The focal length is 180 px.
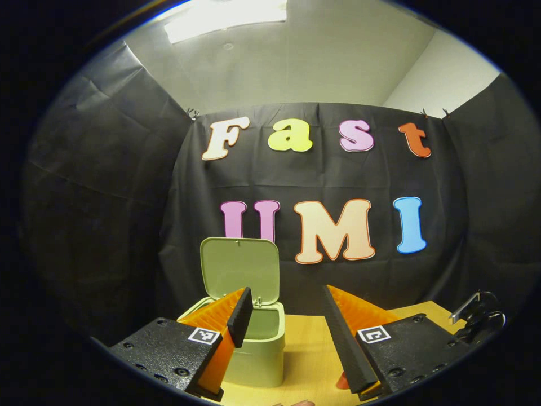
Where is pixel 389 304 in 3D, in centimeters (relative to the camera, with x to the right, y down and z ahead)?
(55.1, 55.5, 58.7)

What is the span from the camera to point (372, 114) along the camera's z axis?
0.789m

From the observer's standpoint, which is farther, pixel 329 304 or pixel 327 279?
pixel 327 279

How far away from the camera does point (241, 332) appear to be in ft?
0.306

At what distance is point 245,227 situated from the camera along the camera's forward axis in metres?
0.800

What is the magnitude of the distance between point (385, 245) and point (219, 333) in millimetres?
782

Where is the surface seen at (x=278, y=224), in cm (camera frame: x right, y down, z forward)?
(3.2, 10.3, 76.6)

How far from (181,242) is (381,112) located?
140.9 cm

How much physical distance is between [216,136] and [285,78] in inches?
64.63

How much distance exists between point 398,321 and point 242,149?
3.096 feet

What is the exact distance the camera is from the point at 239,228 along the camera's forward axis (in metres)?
0.807

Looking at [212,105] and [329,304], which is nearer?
[329,304]

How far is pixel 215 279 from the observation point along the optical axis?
1.277ft

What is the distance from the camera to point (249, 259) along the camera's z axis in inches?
15.35

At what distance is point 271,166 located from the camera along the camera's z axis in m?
0.837

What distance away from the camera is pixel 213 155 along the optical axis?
92.4 centimetres

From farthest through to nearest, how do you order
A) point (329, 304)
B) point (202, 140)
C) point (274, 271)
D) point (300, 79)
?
point (300, 79) → point (202, 140) → point (274, 271) → point (329, 304)
